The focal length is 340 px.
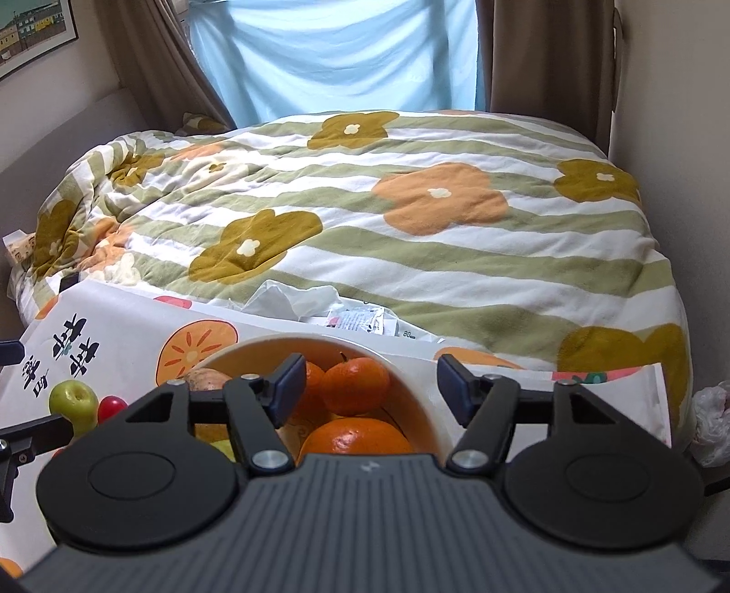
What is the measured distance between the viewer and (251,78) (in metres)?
1.354

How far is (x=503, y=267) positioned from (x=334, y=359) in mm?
414

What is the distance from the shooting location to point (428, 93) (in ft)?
4.175

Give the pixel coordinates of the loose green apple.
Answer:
(73, 402)

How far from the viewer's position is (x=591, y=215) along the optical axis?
56.8cm

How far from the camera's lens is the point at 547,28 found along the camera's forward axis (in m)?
0.804

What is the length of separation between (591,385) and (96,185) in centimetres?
137.6

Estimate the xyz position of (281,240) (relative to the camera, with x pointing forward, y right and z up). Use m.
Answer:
(0.674, -0.176, 0.080)

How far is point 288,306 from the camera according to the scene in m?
0.452

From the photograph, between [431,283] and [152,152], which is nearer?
[431,283]

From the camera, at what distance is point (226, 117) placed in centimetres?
149.0

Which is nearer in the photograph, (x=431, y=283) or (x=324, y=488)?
(x=324, y=488)

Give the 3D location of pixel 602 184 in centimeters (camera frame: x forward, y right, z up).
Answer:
(63.4, 54.7, 22.3)

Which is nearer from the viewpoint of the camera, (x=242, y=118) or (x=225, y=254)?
(x=225, y=254)

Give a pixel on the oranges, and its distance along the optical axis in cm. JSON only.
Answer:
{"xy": [355, 381], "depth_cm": 18.0}

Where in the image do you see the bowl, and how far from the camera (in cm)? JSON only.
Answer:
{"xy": [420, 402], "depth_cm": 18.0}

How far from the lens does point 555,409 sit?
0.072 meters

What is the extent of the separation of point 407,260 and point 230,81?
56.91 inches

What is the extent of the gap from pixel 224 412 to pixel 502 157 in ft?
2.845

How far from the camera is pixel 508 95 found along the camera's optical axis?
104.6 centimetres
